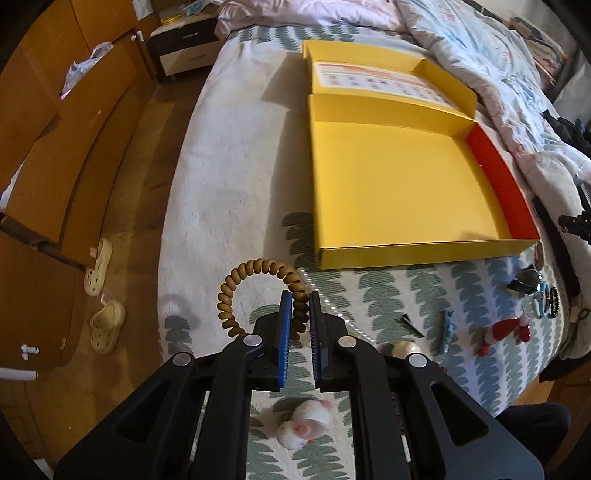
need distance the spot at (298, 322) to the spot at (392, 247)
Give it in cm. 11.9 centimetres.
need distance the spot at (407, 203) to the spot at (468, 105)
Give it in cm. 29.4 centimetres.
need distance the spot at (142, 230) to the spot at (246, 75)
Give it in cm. 67.8 centimetres.
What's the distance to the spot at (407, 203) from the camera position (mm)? 269 millimetres.
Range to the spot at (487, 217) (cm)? 25.8 centimetres.
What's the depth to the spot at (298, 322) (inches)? 4.8 inches.
